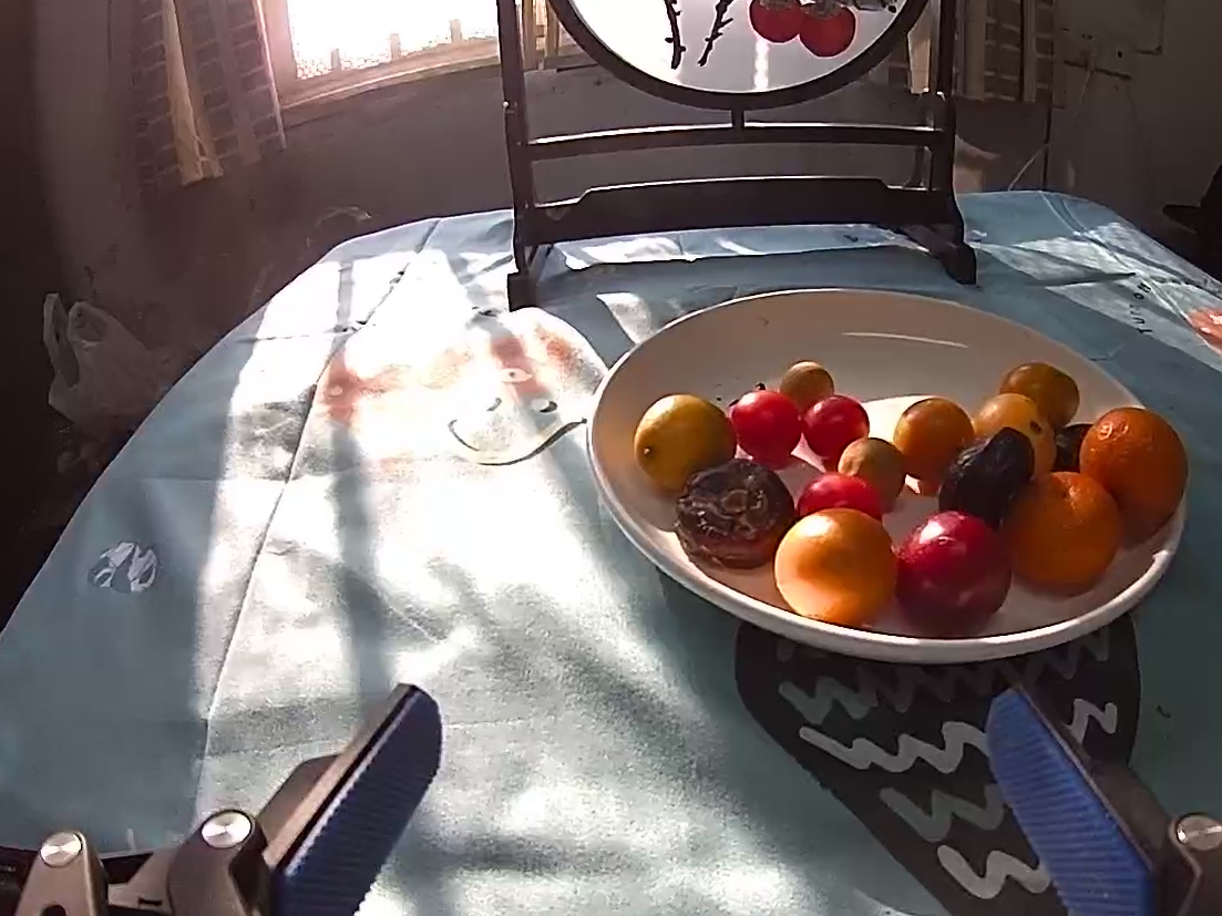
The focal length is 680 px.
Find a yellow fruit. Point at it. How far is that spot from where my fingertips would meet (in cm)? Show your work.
Where the fingertips would meet: pixel (710, 672), depth ~ 13.1 cm
Yellow fruit: pixel (684, 434), depth ~ 26.2 cm
Forward = object depth - fingertip depth = 26.2 - 13.1 = 13.1 cm
Right of the fingertips ~ -1.0 cm
Down from the fingertips ~ -5.8 cm
Distance = sqrt(forward**2 + right**2 + down**2) = sqrt(13.1**2 + (-1.0)**2 + (-5.8)**2) = 14.4 cm
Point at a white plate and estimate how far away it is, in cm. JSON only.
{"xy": [892, 349], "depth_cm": 36.5}
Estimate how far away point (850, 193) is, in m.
0.519
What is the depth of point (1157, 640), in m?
0.215
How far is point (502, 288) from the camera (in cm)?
49.0
